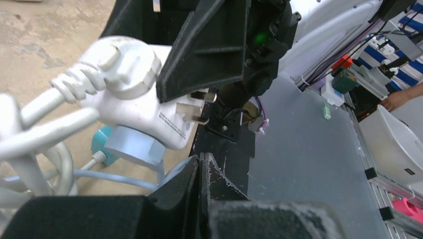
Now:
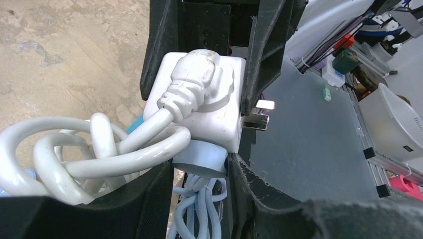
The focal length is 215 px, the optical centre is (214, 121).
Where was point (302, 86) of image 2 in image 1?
[302, 103]
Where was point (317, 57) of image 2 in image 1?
[316, 75]
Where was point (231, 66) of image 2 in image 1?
moved
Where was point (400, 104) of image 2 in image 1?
[400, 127]
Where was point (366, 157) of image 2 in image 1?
[367, 177]
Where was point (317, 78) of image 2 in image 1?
[316, 96]
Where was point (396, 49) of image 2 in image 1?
[393, 72]
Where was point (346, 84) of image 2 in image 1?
[345, 104]
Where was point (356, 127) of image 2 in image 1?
[356, 147]
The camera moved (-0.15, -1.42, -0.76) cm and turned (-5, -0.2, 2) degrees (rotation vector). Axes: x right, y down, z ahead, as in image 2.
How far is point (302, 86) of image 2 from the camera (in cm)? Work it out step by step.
Match in image 1: (302, 103)
Lens distortion: small
With the camera's turn undone = (302, 103) rotated by (5, 0.2, -2) degrees = (303, 81)
Shift in y = 81 - 86 = -5 px, too small to triangulate
Estimated depth ≈ 65.9 cm
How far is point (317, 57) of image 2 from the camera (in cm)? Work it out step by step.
Match in image 1: (316, 75)
Lens distortion: small
With the camera's turn undone = (316, 75) rotated by (5, 0.2, -2) degrees = (317, 51)
Shift in y = 51 - 57 = -6 px, too small to triangulate
Estimated depth ≈ 67.8 cm
